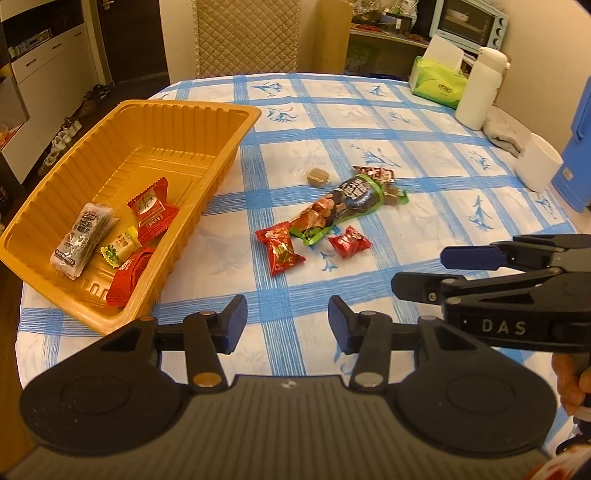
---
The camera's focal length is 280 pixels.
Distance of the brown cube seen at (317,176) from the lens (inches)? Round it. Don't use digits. twelve inches
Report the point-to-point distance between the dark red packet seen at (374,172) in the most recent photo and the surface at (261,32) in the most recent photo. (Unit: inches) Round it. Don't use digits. thirty-seven inches
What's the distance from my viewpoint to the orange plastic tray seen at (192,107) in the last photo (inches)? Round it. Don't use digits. eleven inches
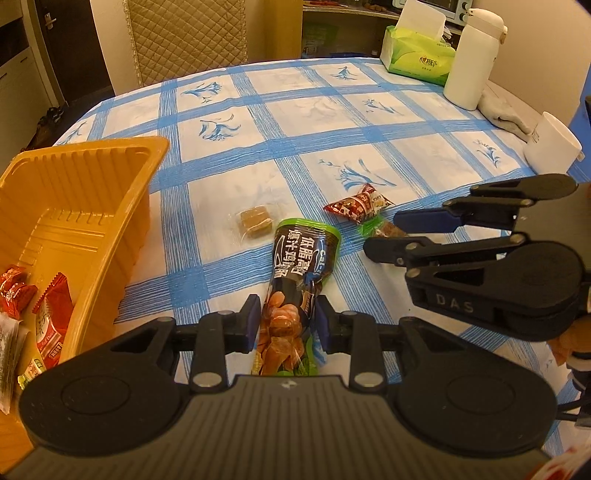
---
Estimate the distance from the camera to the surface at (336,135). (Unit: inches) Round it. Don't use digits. eleven inches
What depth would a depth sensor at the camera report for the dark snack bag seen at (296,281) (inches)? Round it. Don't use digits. six inches
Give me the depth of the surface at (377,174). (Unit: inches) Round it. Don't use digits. ten inches
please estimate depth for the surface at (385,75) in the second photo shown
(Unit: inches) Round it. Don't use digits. sixteen inches
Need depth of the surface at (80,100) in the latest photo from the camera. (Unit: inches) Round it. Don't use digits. seventy-seven inches
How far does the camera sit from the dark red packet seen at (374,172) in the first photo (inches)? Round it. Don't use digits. twelve inches
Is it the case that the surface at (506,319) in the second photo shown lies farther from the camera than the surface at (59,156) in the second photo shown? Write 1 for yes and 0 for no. 0
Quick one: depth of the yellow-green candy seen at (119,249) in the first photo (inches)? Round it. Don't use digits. nine inches
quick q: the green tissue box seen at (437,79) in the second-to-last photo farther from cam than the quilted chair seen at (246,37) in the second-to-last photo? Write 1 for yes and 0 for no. 0
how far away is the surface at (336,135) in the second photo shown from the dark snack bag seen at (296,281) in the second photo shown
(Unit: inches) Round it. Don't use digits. eight inches
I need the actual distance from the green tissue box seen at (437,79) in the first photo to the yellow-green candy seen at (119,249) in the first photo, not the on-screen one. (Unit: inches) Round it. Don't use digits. twenty-five inches
